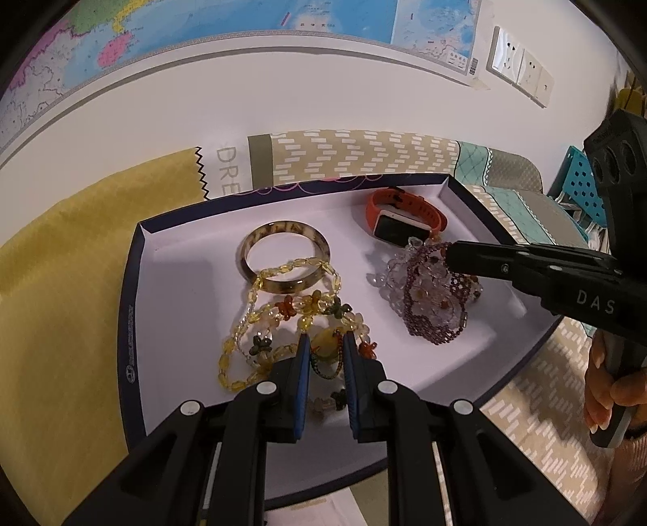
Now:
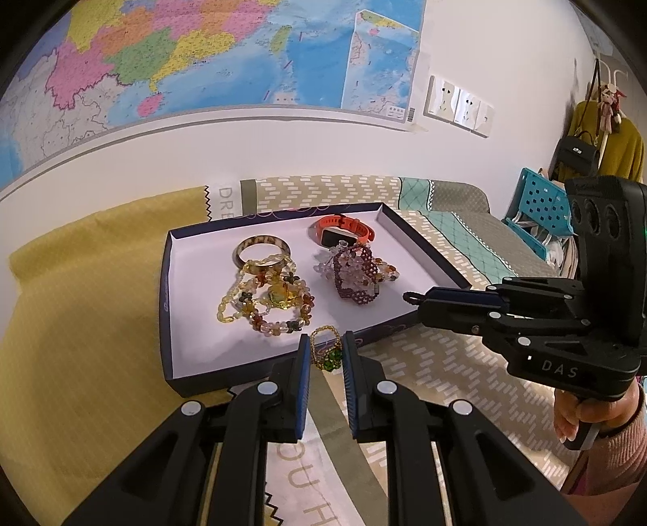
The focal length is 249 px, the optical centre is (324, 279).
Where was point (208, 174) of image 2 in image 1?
[200, 132]
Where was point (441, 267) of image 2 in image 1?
hidden
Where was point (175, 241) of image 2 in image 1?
[149, 237]
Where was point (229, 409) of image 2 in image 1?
on the gripper
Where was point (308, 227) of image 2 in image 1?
[352, 205]
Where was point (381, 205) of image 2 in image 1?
[447, 178]
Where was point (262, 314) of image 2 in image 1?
hidden
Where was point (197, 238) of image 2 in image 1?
[183, 229]
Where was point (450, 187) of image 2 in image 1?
[507, 158]
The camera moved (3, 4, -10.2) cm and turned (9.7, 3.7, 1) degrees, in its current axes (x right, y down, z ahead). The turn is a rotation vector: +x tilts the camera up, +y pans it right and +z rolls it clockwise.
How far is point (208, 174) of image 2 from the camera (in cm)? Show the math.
Same point in image 1: (200, 132)
Lens distortion: too large to triangulate
Estimated depth ≈ 30.5 cm
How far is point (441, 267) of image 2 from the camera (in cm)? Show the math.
Same point in image 1: hidden, so can't triangulate
Estimated depth ≈ 27.6 cm
